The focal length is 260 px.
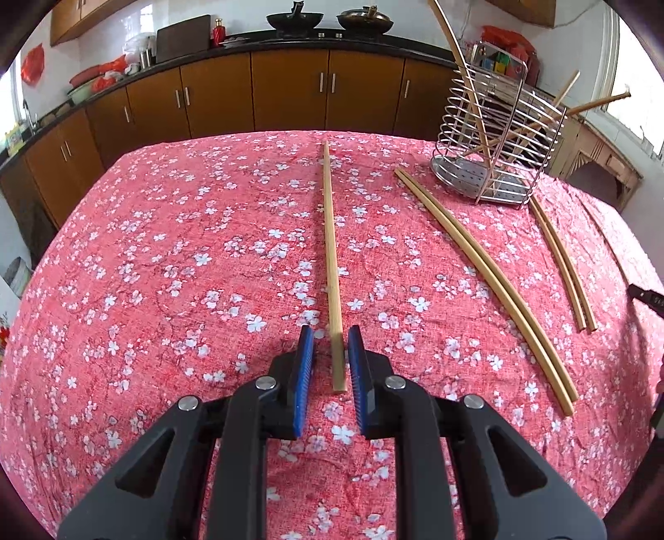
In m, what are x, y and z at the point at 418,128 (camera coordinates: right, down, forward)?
(0.483, -0.783, 1.202)

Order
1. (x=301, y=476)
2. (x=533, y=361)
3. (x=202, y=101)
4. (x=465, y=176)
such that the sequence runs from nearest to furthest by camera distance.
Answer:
(x=301, y=476) < (x=533, y=361) < (x=465, y=176) < (x=202, y=101)

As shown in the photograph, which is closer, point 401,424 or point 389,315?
point 401,424

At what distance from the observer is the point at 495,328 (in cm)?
13.6

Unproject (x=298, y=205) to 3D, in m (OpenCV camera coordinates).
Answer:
(-0.026, -0.050, 0.195)

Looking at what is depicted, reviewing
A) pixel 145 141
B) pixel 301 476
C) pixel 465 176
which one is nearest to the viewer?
pixel 301 476

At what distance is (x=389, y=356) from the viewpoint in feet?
0.41

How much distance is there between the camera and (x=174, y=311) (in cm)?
12.9

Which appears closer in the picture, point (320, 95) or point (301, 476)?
point (301, 476)

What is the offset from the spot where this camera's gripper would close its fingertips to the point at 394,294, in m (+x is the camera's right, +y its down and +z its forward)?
(0.038, -0.020, 0.017)

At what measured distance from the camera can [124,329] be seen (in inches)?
4.56

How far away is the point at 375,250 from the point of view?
16.9 cm

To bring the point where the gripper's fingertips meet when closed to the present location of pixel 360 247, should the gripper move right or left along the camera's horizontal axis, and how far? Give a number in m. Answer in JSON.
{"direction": "right", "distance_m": 0.020}

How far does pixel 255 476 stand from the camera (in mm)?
42

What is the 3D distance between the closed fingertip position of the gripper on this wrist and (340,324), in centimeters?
0.9

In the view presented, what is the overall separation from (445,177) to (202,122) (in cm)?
133.5

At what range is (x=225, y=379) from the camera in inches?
4.29

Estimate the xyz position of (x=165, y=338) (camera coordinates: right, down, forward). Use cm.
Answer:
(-9.2, 3.8, 11.7)

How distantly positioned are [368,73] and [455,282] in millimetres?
1248

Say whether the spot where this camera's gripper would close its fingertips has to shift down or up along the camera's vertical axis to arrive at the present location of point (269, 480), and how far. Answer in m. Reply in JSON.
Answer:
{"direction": "down", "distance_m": 0.056}

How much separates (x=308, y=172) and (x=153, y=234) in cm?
14.9

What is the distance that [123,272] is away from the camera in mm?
142

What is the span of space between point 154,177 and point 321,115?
1.15m

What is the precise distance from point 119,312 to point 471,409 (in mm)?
190

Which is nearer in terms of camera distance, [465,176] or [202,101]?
[465,176]

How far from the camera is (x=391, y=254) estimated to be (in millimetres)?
169

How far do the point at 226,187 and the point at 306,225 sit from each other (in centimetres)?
9.2
